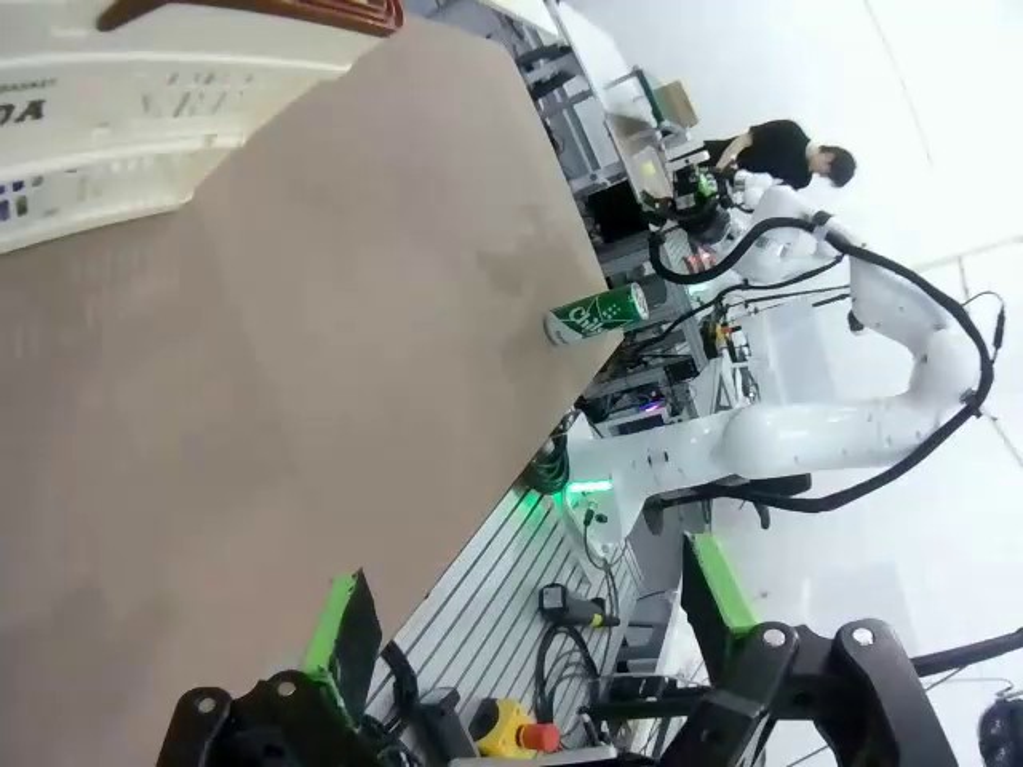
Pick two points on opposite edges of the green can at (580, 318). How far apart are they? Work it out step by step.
Physical size ≈ 14.2 cm
Endpoints: (545, 330), (644, 299)
Size in the image = √((644 - 545)² + (330 - 299)²) = 104 px
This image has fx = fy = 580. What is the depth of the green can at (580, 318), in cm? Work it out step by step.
Depth = focal length · physical size / size in the image = 580 · 14.2 / 104 = 79.2 cm
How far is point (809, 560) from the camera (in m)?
2.79
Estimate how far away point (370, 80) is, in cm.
55.6
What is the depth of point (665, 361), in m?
2.62
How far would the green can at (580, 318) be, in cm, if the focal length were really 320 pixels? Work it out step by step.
Depth = focal length · physical size / size in the image = 320 · 14.2 / 104 = 43.7 cm
